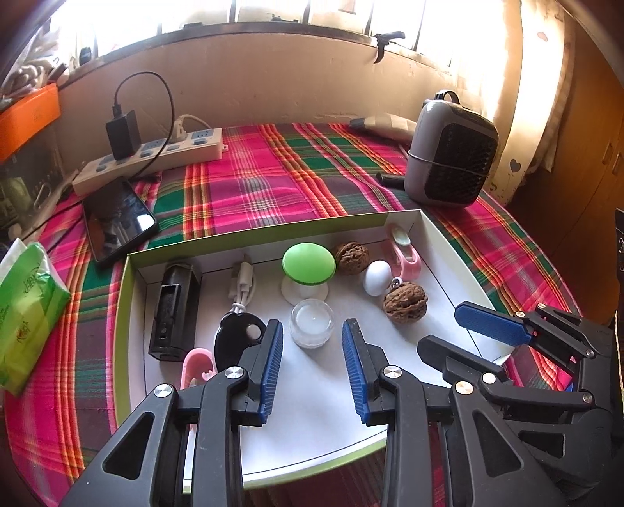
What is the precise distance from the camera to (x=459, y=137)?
0.637 ft

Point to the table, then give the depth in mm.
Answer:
[272, 183], 255 mm

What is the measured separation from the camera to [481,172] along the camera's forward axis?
22.5cm

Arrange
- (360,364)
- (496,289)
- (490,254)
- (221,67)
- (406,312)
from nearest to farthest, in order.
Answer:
1. (360,364)
2. (406,312)
3. (496,289)
4. (490,254)
5. (221,67)

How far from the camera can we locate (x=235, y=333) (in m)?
0.12

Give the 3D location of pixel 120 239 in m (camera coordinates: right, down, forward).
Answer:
(-0.179, -0.024, 0.171)

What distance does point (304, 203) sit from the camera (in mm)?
239

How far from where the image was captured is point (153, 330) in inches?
4.65

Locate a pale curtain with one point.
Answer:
(545, 97)

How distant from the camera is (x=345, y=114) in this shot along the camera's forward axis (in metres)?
0.46

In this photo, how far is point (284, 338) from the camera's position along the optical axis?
0.481ft

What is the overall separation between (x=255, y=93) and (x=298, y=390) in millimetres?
485

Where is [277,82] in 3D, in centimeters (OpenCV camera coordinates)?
(-6.7, -35.6, 36.7)

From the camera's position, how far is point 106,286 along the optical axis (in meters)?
0.15

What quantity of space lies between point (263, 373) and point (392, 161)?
1.218 ft

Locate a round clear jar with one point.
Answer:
(312,323)

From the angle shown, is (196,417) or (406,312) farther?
(406,312)

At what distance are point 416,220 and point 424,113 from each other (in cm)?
12.2

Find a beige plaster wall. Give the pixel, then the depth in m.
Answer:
(272,90), 0.377 m

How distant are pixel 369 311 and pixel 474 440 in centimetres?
12.7

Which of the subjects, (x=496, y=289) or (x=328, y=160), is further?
(x=328, y=160)
